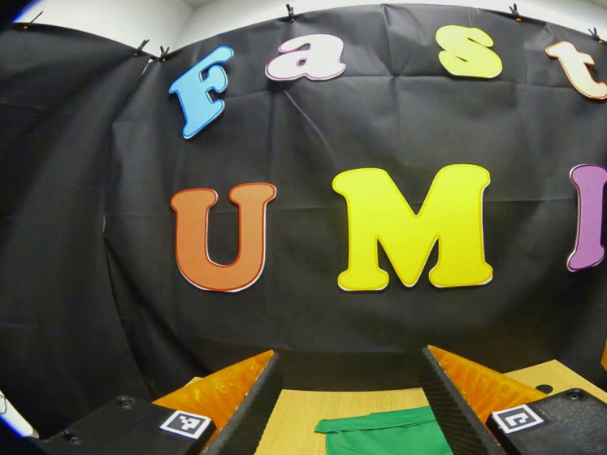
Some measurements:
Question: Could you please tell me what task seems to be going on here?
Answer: A two-fingered gripper seems to be approaching a piece of fabric on the table, perhaps to pick it up or fold it.

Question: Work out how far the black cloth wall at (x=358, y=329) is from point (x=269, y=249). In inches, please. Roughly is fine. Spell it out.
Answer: ten inches

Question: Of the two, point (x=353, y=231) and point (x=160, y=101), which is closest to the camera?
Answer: point (x=353, y=231)

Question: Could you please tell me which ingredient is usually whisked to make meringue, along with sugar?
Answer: Egg whites

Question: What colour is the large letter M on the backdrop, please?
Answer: The large letter M is yellow.

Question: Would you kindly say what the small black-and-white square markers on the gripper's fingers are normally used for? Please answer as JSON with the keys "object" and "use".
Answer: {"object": "black-and-white square marker", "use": "letting a camera detect and track the position of the part it is attached to"}

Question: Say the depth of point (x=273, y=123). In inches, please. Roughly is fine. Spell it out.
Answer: nineteen inches

